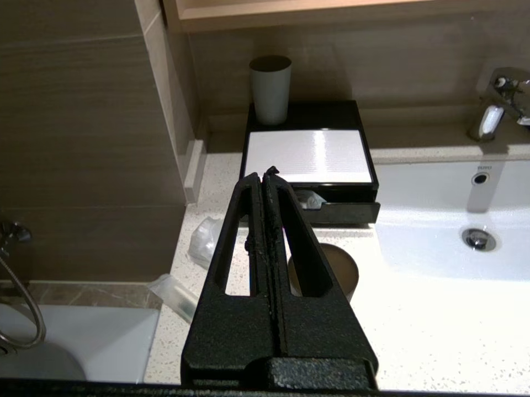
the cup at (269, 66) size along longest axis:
0.12 meters.
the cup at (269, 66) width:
0.07 meters.
